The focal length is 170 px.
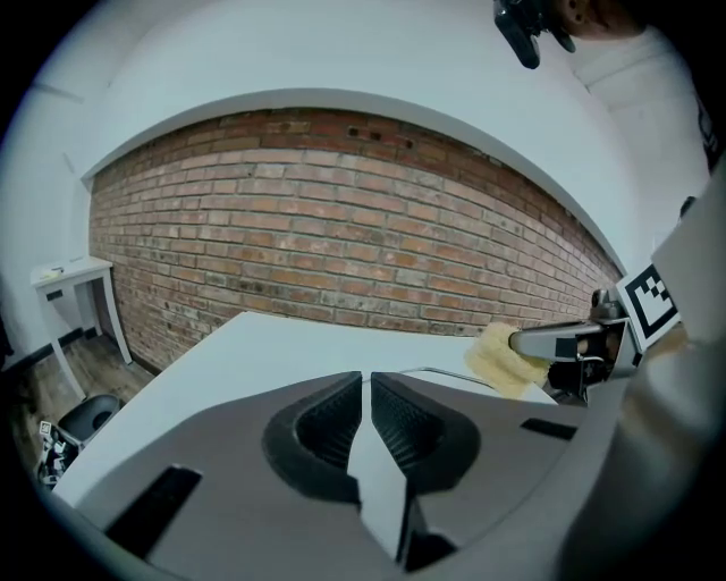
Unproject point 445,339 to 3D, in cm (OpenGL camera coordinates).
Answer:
(25.7, -16.4, -50.6)

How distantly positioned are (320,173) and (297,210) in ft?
0.470

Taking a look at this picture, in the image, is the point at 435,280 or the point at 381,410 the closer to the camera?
the point at 381,410

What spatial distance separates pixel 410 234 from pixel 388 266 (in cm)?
13.0

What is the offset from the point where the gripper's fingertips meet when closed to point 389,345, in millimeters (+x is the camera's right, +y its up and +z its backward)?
(57, -96, -322)

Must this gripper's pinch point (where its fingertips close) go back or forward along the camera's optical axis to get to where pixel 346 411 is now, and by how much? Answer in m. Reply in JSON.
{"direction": "back", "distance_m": 0.027}

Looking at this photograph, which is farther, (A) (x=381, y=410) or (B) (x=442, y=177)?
(B) (x=442, y=177)

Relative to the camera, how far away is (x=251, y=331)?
36.4 cm

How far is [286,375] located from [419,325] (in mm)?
498

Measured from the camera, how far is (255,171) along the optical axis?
18.17 inches

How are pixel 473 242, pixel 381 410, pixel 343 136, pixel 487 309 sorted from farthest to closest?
pixel 487 309 > pixel 473 242 > pixel 343 136 > pixel 381 410

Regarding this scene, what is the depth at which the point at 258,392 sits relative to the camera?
21.7 cm

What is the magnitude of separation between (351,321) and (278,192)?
20.11 inches

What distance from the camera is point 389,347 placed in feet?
1.387

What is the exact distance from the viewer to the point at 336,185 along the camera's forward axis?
0.497 metres

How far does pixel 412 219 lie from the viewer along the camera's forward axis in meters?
0.538

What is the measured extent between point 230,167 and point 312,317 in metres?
0.633

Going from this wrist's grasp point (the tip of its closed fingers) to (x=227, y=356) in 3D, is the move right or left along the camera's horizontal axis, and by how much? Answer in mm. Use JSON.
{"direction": "left", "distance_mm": 271}

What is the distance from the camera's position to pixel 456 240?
1.845 feet

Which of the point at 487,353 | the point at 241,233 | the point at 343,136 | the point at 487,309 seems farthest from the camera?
the point at 487,309

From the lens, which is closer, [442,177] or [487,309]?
[442,177]

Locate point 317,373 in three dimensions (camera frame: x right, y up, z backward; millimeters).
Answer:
(-88, -158, -290)

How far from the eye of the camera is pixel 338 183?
0.496 m

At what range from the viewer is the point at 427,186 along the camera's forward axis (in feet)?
1.687

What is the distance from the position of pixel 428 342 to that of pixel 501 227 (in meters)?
0.552

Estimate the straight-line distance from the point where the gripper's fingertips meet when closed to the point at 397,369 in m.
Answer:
0.269

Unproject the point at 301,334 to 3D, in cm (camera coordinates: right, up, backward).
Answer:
(-16.0, -11.5, -40.8)
